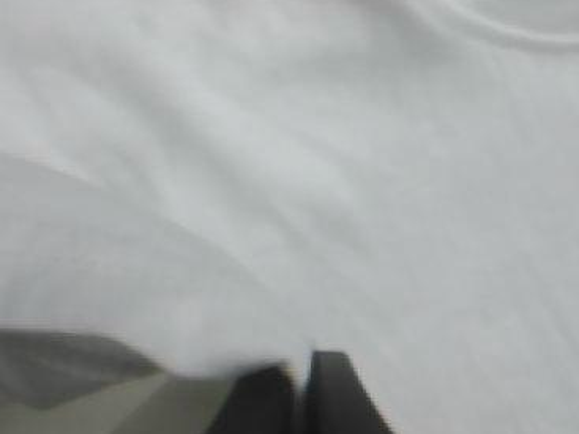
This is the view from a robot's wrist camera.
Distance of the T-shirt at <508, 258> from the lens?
19.8 centimeters

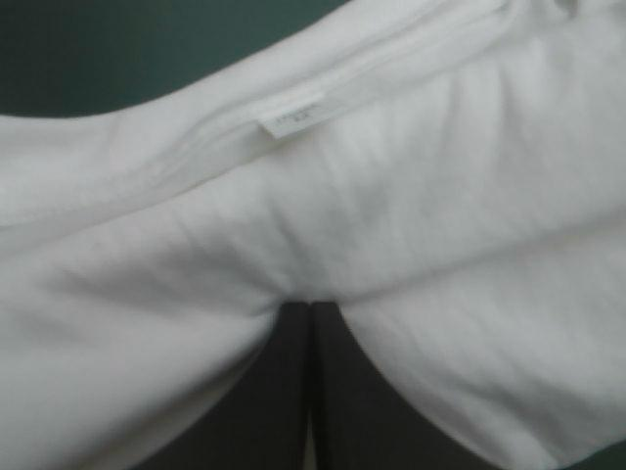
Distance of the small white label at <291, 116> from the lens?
11.8 centimeters

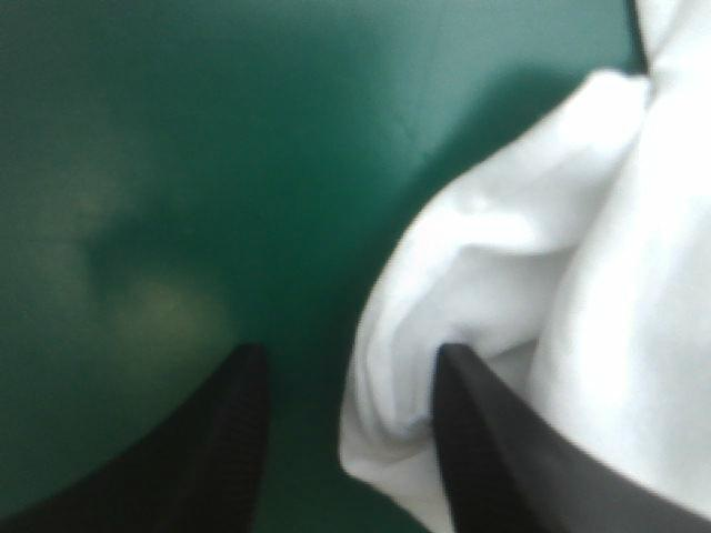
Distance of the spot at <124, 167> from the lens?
10.4 centimeters

